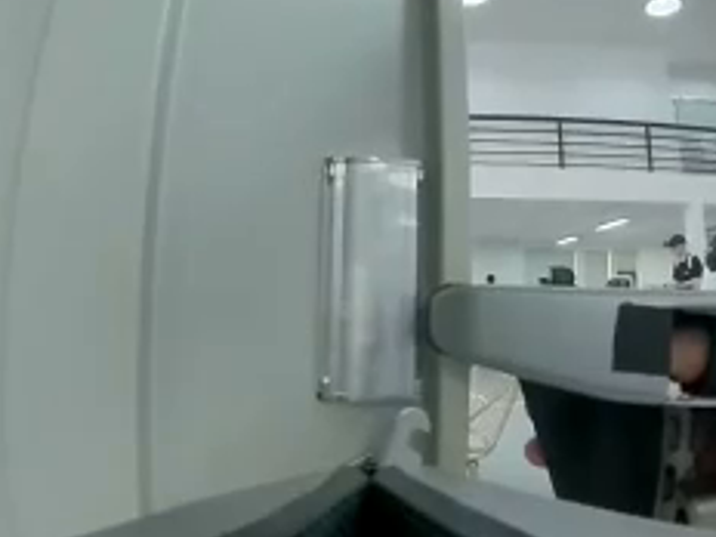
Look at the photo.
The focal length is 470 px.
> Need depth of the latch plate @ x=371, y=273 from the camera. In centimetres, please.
I'd estimate 17.8 centimetres.
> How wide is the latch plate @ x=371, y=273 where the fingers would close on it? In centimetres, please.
That'd be about 3.8 centimetres.
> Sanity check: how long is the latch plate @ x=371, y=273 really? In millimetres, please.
About 97 millimetres.
